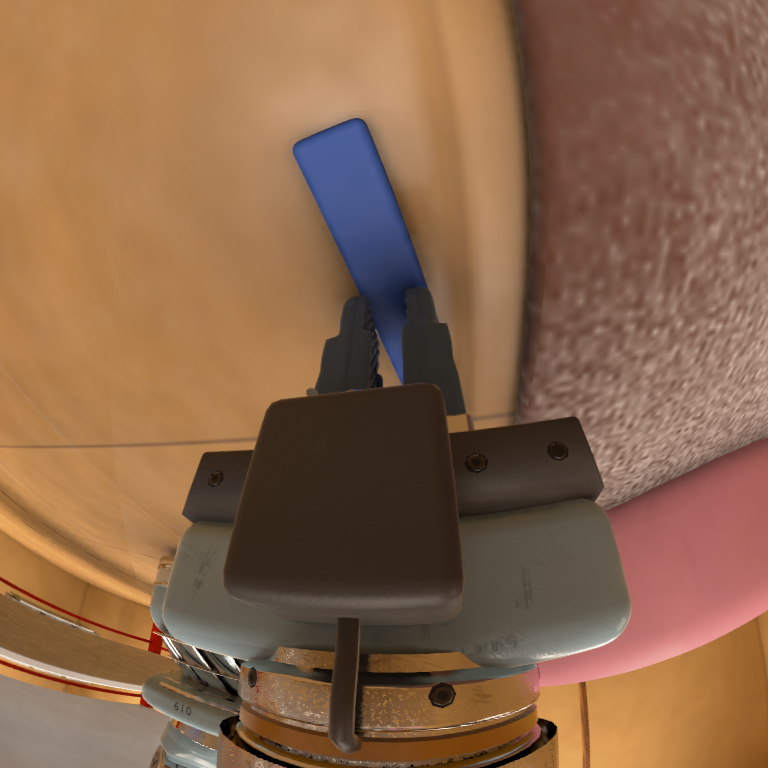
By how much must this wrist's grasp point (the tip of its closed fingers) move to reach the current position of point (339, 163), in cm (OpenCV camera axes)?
(-2.0, -5.1, -4.5)

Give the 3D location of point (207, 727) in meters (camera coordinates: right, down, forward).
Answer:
(-0.264, 0.514, 0.288)

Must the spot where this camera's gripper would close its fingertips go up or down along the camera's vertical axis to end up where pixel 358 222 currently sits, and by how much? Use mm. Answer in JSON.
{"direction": "up", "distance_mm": 34}

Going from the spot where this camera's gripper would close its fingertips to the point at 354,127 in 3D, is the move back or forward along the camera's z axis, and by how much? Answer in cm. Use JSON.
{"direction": "back", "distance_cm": 5.5}

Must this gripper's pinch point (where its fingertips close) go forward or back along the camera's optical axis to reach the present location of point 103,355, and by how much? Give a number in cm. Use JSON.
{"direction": "forward", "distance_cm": 3.3}

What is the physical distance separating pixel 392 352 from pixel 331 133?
10.6 cm

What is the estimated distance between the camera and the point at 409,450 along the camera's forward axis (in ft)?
0.155

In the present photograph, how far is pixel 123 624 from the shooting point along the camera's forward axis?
259.8 cm

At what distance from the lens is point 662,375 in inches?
6.63

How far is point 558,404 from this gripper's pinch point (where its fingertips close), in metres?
0.112

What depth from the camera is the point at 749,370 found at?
161 millimetres

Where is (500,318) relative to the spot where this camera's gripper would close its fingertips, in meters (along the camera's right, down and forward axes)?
(0.056, -0.004, 0.014)

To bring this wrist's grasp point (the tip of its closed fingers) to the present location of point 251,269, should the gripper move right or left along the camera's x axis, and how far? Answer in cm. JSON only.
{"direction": "left", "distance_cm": 6.6}

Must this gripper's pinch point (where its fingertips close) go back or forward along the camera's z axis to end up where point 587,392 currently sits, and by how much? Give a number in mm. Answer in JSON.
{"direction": "forward", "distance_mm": 25}

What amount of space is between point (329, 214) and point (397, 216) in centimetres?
2.7

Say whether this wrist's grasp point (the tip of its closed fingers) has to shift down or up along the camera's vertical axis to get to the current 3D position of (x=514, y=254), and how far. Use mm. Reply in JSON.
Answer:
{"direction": "up", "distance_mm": 29}

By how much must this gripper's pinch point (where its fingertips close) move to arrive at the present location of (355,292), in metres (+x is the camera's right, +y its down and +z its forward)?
(-0.017, -0.014, 0.006)

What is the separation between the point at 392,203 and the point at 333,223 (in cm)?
2.5

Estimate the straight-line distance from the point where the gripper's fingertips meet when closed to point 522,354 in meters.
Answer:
0.077

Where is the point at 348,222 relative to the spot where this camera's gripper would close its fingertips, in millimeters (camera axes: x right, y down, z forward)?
(-18, -34, -28)
